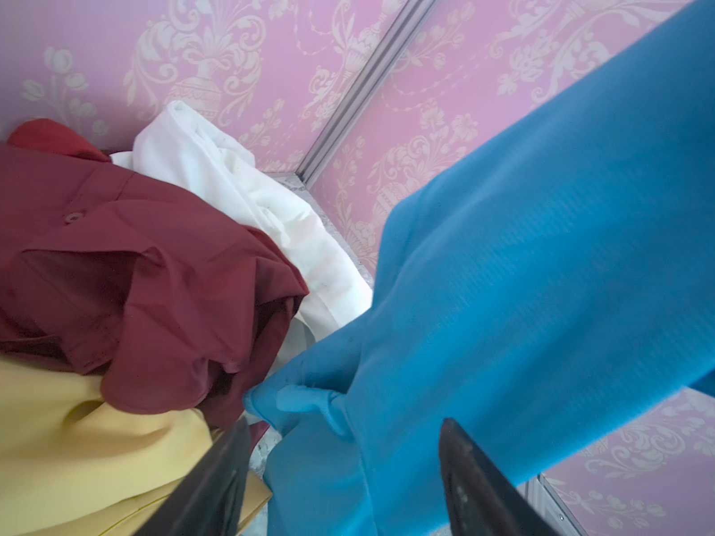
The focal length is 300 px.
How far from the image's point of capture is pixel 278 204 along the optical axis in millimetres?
391

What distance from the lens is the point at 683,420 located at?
509mm

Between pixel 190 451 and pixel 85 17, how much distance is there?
1.199 ft

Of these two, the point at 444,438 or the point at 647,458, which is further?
the point at 647,458

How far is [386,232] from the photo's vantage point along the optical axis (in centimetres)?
14.6

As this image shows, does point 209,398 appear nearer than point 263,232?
Yes

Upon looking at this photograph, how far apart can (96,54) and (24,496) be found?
35.6 centimetres

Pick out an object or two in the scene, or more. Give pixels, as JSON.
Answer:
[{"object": "cloth", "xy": [523, 278]}]

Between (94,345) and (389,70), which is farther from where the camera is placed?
(389,70)

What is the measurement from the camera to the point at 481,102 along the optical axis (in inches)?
21.12

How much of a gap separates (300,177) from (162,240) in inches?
22.18

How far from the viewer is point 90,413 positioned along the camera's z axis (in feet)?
0.588

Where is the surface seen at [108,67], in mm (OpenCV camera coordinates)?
(-265, -199, 305)

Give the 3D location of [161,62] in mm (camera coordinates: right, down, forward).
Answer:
(-228, -223, 337)

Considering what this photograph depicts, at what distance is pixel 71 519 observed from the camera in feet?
0.516

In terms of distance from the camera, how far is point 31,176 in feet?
0.756

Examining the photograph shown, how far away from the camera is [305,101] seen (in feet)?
1.820

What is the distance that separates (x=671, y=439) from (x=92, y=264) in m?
0.816
